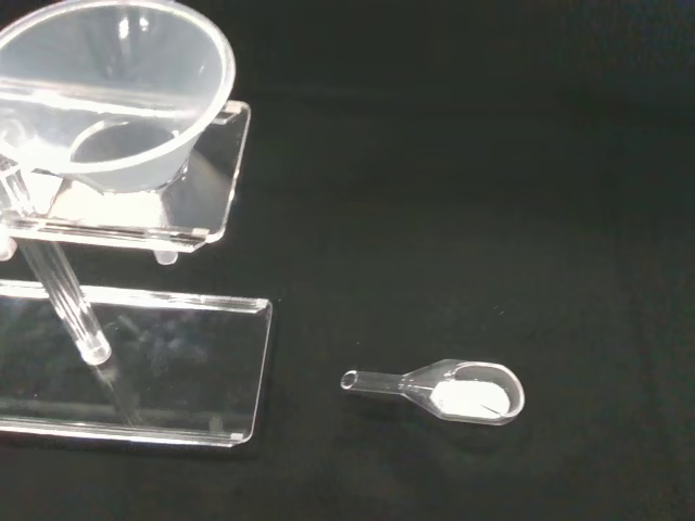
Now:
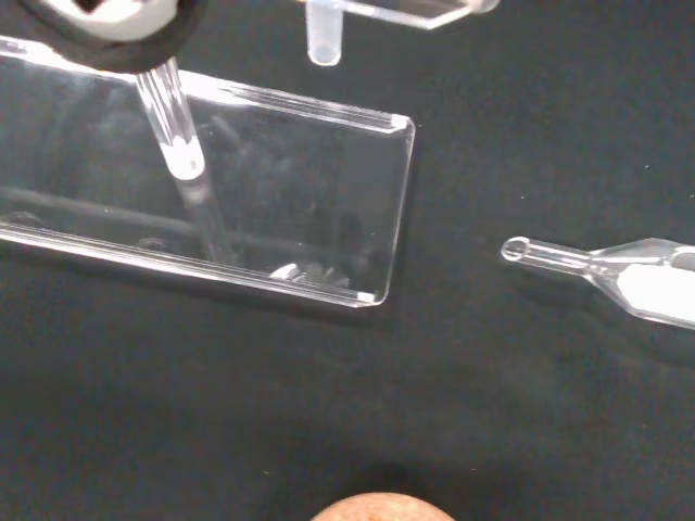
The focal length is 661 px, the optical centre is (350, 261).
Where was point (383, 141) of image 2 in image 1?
[250, 319]
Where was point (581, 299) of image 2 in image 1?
[404, 414]
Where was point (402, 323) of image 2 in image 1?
[268, 451]
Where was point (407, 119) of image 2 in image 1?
[267, 301]
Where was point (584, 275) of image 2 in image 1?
[401, 393]
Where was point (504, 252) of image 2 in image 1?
[342, 383]
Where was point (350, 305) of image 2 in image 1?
[225, 445]
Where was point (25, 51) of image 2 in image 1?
out of view
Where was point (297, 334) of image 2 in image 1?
[184, 471]
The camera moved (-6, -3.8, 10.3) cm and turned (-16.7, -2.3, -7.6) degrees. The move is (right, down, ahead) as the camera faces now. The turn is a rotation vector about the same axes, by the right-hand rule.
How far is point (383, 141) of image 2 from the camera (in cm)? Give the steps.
Match in image 1: (250, 319)
Lens distortion: small
Corrected for the turn = (250, 319) rotated by (16.7, 2.3, 7.6) degrees = (281, 113)
Shift in x = 281 − 383 = -102 px
Pixels from centre = 281 − 350 = -69 px
Depth = (focal length × move right − pixels from centre × move ahead) / shift = (661 × (-6) − (-69) × 10.3) / (-102) = (-3966 − (-710.7)) / (-102) = -3255.3 / (-102) = 31.9 cm
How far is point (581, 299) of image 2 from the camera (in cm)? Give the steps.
Match in image 1: (404, 414)
Lens distortion: small
Corrected for the turn = (404, 414) rotated by (16.7, 2.3, 7.6) degrees = (422, 227)
Shift in x = 422 − 581 = -159 px
Pixels from centre = 422 − 350 = 72 px
Depth = (focal length × move right − pixels from centre × move ahead) / shift = (661 × (-6) − 72 × 10.3) / (-159) = (-3966 − 741.6) / (-159) = -4707.6 / (-159) = 29.6 cm
